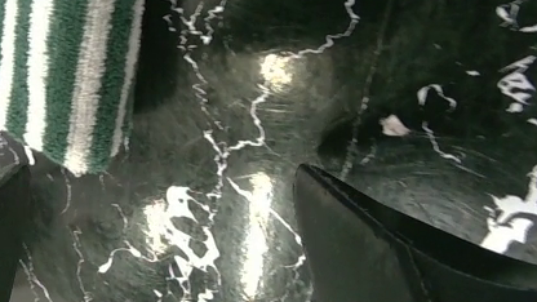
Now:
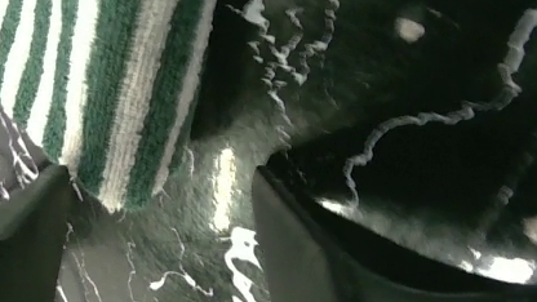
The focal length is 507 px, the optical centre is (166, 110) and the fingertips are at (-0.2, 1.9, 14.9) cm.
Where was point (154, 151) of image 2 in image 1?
[111, 110]
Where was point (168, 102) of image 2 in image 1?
[119, 62]
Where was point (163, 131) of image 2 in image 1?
[117, 91]
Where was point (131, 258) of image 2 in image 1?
[78, 247]
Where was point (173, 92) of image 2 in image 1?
[122, 52]
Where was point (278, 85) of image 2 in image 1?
[190, 49]
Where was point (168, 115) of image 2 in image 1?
[120, 75]
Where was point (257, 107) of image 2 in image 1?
[176, 72]
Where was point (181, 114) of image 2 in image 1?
[128, 75]
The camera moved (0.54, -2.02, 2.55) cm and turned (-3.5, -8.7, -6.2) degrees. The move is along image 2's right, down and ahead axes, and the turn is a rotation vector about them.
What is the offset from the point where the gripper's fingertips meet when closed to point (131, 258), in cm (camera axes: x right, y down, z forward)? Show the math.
Match in image 1: (78, 247)
Lens distortion: small
Corrected for the turn = (78, 247) rotated by (3.5, 8.7, 6.2) degrees = (144, 206)
Shift in y = 206 - 258 = -52 px
Pixels from centre = 206 - 110 = 96 px
Depth = (focal length * move down - pixels from centre * move ahead) / shift = (507 * (-2.02) - 96 * 2.55) / (-52) = (-1024.14 - 244.8) / (-52) = -1268.94 / (-52) = 24.4 cm
Right of the camera = (x - centre x) * depth / focal length = (131 - 166) * 24.4 / 507 = -1.7 cm
Down from the camera = (y - centre y) * depth / focal length = (258 - 110) * 24.4 / 507 = 7.1 cm
From the fingertips = (right, down, depth) - fingertips = (-1.7, 7.1, 24.4) - (-0.2, 1.9, 14.9) = (-1.5, 5.2, 9.5) cm
Between the fingers? no
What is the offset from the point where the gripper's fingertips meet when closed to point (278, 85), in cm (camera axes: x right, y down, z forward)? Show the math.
Match in image 1: (190, 49)
Lens distortion: small
Corrected for the turn = (190, 49) rotated by (3.5, 8.7, 6.2) degrees = (277, 23)
Shift in y = 23 - 85 = -62 px
Pixels from centre = 23 - 110 = -87 px
Depth = (focal length * move down - pixels from centre * move ahead) / shift = (507 * (-2.02) - (-87) * 2.55) / (-62) = (-1024.14 - (-221.85)) / (-62) = -802.29 / (-62) = 12.9 cm
Right of the camera = (x - centre x) * depth / focal length = (278 - 166) * 12.9 / 507 = 2.8 cm
Down from the camera = (y - centre y) * depth / focal length = (85 - 110) * 12.9 / 507 = -0.6 cm
From the fingertips = (right, down, depth) - fingertips = (2.8, -0.6, 12.9) - (-0.2, 1.9, 14.9) = (3.0, -2.5, -2.0) cm
Between the fingers? no
